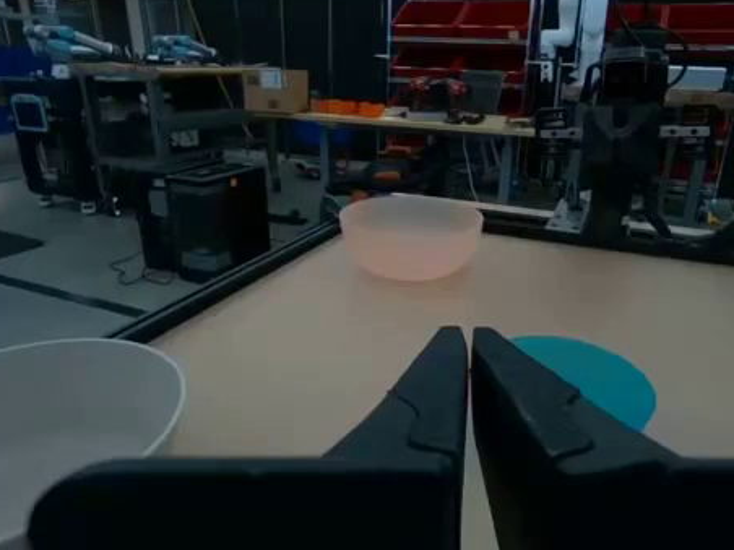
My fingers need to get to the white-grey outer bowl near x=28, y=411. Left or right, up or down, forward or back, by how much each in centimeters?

left by 26.3 centimetres, down by 14.4 centimetres, forward by 17.9 centimetres

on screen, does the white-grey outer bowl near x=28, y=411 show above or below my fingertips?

below

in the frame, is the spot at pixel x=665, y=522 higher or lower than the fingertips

lower

